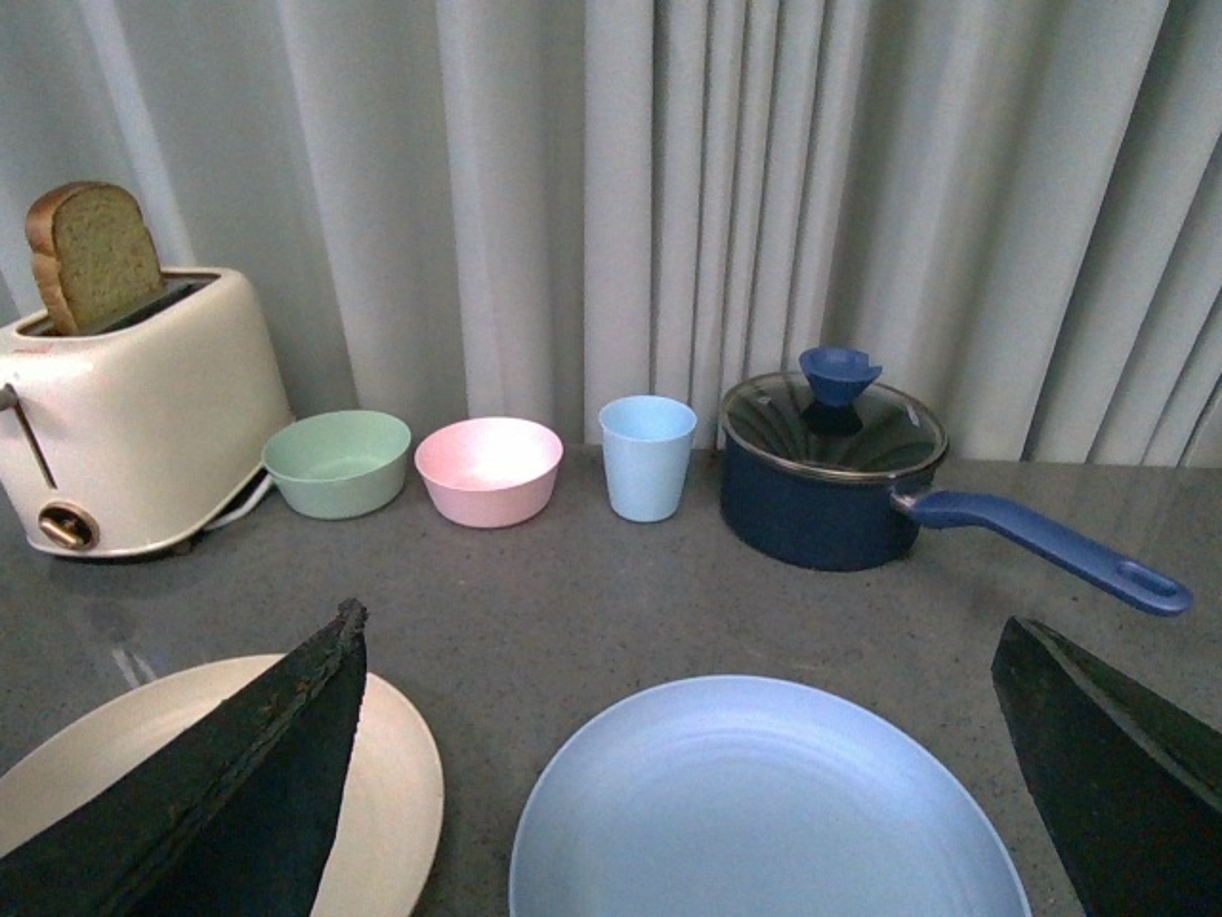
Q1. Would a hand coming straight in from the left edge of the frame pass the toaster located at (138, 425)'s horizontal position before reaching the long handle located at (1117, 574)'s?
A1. yes

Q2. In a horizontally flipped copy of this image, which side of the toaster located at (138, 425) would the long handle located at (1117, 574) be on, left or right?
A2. left

